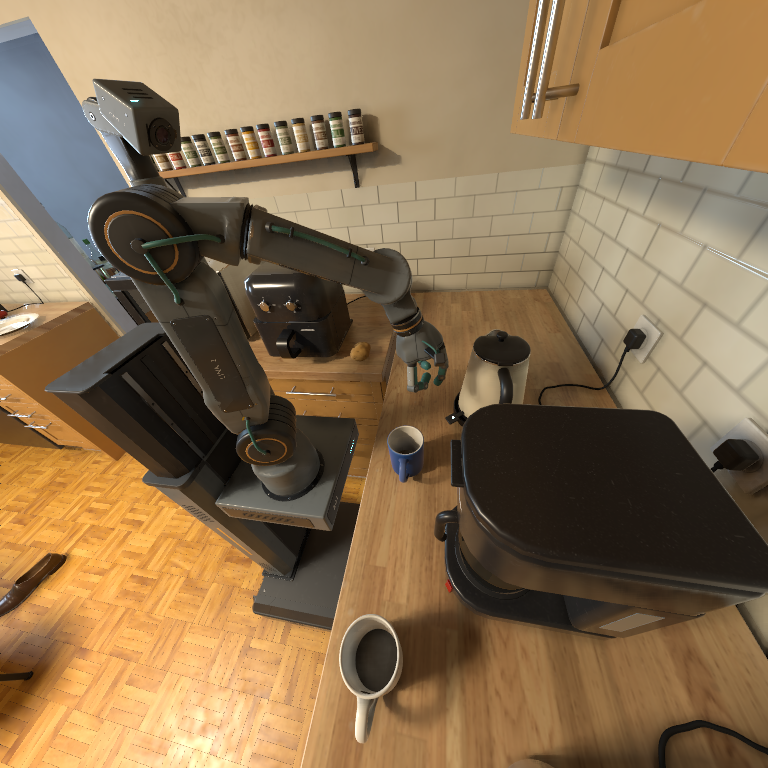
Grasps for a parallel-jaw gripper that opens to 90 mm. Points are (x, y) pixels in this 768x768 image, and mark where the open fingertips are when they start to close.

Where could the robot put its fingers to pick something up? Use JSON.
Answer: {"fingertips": [[355, 702], [369, 611]]}

